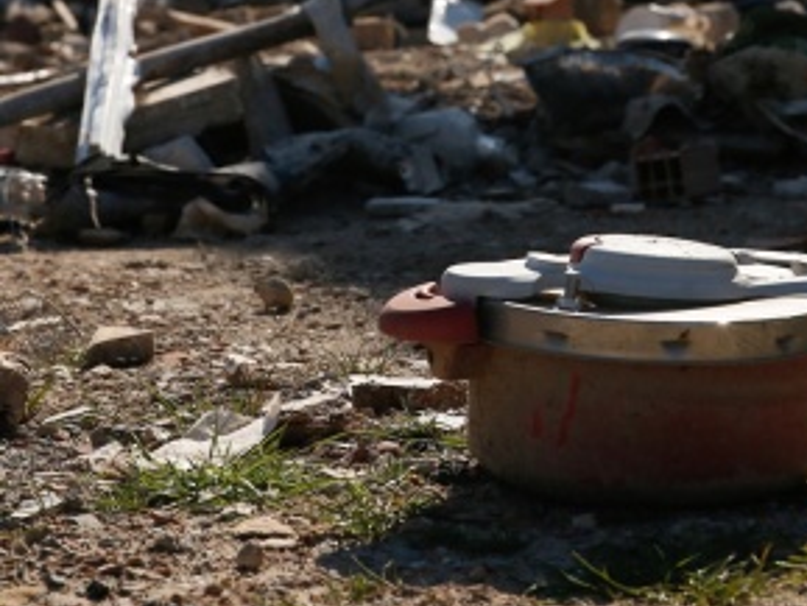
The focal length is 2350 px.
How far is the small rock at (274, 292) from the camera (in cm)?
514.1
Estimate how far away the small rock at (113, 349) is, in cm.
434.8
